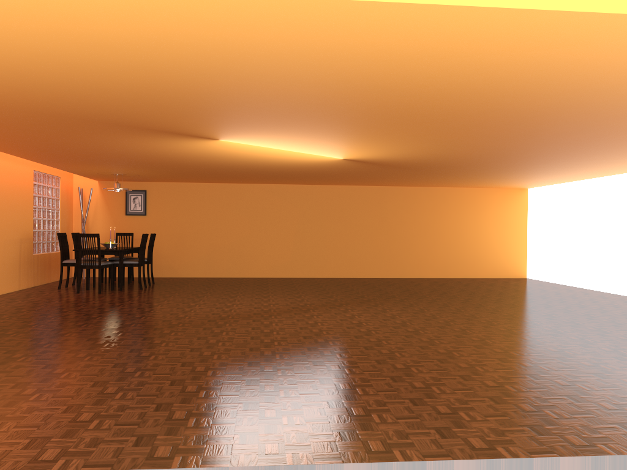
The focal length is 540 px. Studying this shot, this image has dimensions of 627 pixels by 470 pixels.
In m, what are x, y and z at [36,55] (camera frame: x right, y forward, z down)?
(-1.37, 2.68, -0.89)

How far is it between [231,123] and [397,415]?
270cm

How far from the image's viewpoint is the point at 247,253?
32.5 ft

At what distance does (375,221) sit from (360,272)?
99 cm

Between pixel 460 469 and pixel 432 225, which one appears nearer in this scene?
pixel 460 469

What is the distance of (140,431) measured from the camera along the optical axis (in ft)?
7.57

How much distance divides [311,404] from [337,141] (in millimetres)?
3019

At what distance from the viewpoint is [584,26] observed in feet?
7.33

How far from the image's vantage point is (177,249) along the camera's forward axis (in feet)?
32.1

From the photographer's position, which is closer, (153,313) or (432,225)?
(153,313)

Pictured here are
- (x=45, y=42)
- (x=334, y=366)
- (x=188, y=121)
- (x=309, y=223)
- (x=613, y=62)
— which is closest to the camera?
(x=45, y=42)

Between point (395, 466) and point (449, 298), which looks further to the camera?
point (449, 298)

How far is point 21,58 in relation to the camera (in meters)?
2.73

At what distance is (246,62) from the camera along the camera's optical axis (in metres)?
2.75

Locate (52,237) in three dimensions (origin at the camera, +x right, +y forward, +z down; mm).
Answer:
(-4204, 8762, 44)

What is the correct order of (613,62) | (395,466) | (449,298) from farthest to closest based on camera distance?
(449,298) > (613,62) > (395,466)

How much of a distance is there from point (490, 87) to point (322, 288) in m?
5.31

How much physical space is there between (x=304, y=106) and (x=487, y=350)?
86.6 inches

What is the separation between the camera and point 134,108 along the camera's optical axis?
12.5 feet

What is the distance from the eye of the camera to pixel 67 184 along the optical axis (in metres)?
9.35

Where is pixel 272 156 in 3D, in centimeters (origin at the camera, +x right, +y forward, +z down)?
(-47, 623, -90)

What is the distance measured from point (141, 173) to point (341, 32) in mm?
6564

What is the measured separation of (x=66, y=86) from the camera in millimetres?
3260
